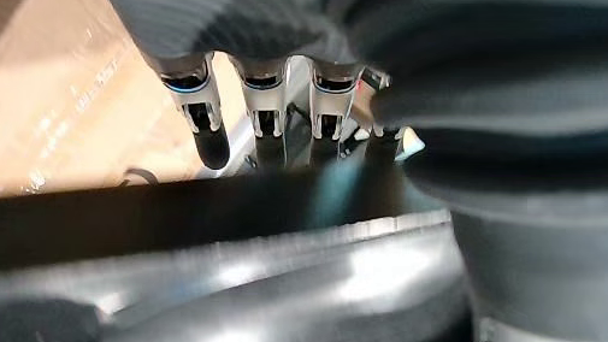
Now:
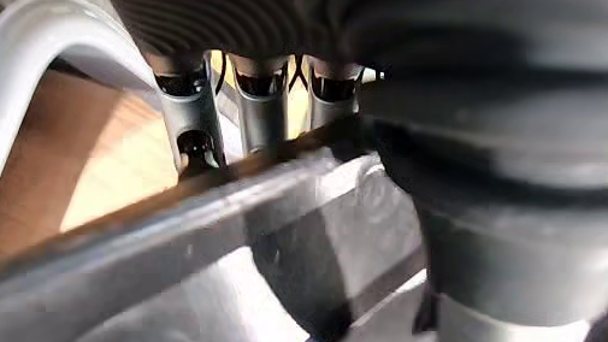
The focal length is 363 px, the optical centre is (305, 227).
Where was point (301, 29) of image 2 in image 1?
on the gripper
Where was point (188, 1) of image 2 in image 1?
on the gripper
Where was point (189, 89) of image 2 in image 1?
on the gripper
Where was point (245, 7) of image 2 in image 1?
on the gripper
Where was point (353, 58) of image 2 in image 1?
on the gripper
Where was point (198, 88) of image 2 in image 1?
on the gripper
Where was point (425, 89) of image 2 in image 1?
on the gripper
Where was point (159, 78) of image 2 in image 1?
on the gripper
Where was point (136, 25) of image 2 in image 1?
on the gripper
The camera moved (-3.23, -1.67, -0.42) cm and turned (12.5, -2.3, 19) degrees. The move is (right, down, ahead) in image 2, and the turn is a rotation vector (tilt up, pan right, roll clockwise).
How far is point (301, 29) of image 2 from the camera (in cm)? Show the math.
Same point in image 1: it moves with the camera, so can't triangulate
Depth: about 7.4 cm
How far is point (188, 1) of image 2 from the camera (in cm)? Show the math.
Same point in image 1: it moves with the camera, so can't triangulate
Depth: about 7.2 cm
